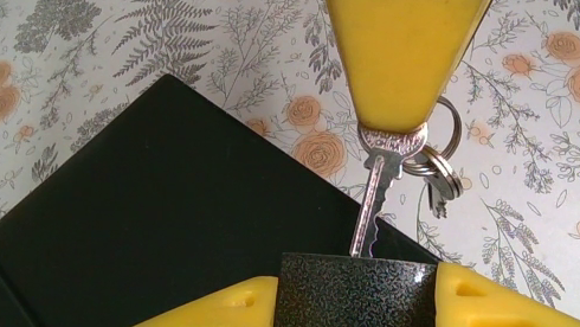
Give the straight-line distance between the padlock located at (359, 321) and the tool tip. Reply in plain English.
Distance from the fingertips to the padlock located at (359, 321): 1.1 cm.
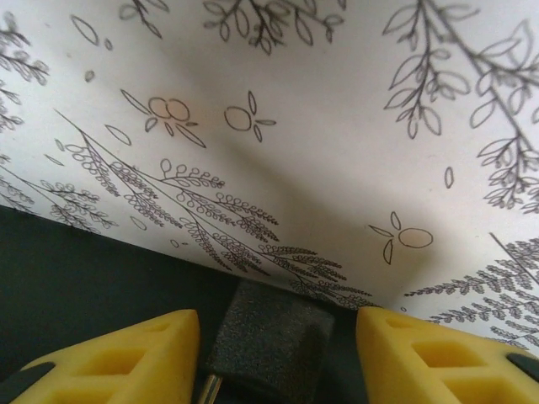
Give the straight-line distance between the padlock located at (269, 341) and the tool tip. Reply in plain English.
Distance from the fingertips to the padlock located at (269, 341): 1.0 cm.
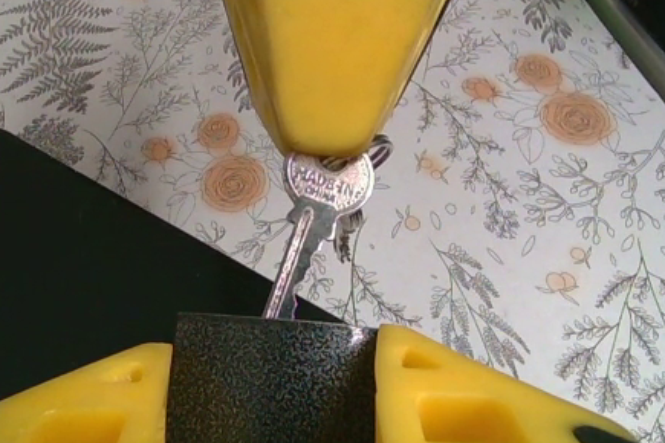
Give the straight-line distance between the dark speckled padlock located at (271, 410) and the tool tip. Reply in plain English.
Distance from the fingertips to the dark speckled padlock located at (271, 410): 1.2 cm.
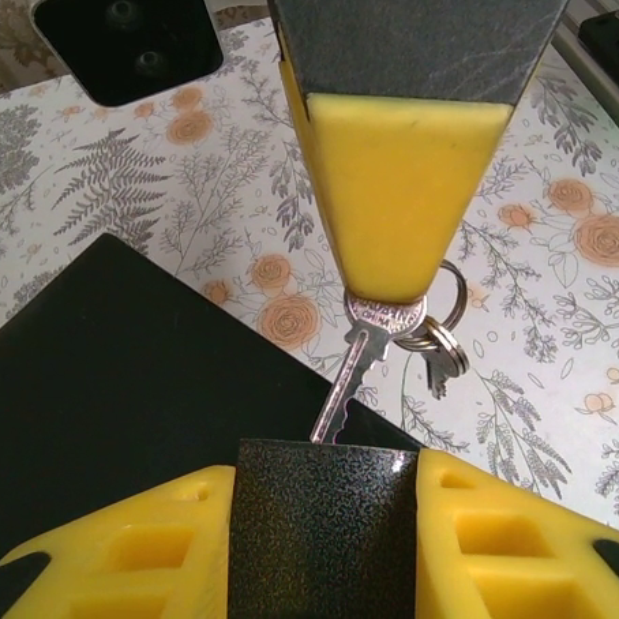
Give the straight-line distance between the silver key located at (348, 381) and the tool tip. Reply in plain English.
Distance from the fingertips to the silver key located at (348, 381): 2.0 cm.
